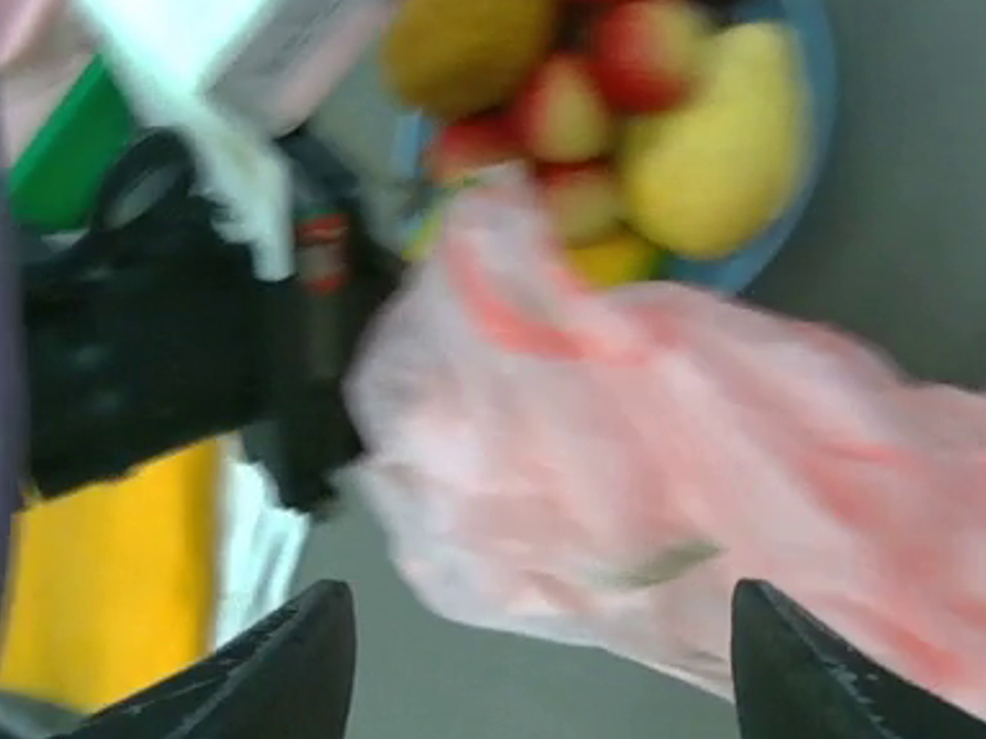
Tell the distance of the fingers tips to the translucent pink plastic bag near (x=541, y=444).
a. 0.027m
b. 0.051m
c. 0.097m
c.
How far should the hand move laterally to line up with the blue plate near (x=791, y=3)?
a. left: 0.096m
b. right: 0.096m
b.
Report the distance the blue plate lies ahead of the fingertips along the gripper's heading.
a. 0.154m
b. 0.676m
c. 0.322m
c.
